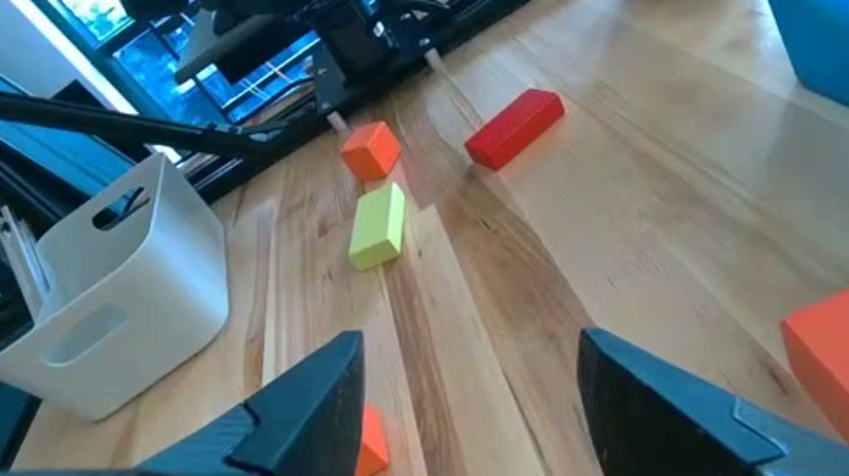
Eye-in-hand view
Query: Answer true or false: in the wrist camera view, the gripper is to the right of the orange block at (x=371, y=147).
Result: true
Query: After exchanging the positions of the orange-red bar block at (x=375, y=438) and the orange block at (x=371, y=147), would the camera see the orange block at (x=371, y=147) as the more distant of the two?
Result: no
